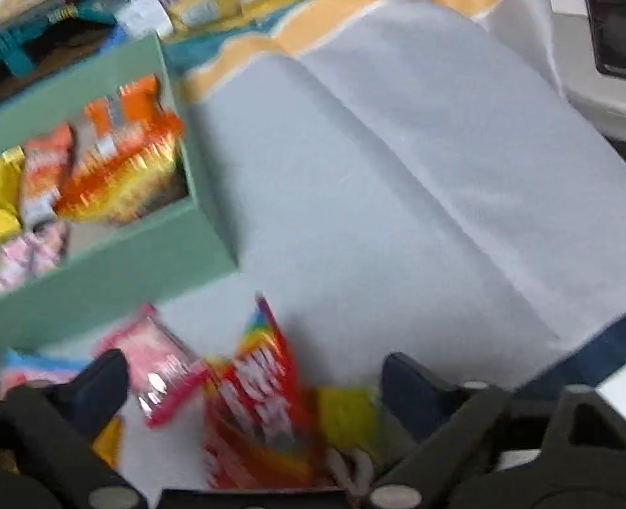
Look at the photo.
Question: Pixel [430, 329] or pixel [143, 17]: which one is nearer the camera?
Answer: pixel [430, 329]

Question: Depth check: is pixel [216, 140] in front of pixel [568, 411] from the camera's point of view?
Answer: no

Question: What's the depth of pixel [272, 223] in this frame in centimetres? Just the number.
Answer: 27.5

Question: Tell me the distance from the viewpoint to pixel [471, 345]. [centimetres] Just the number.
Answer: 20.4

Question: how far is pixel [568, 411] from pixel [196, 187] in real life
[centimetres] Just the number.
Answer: 19.1

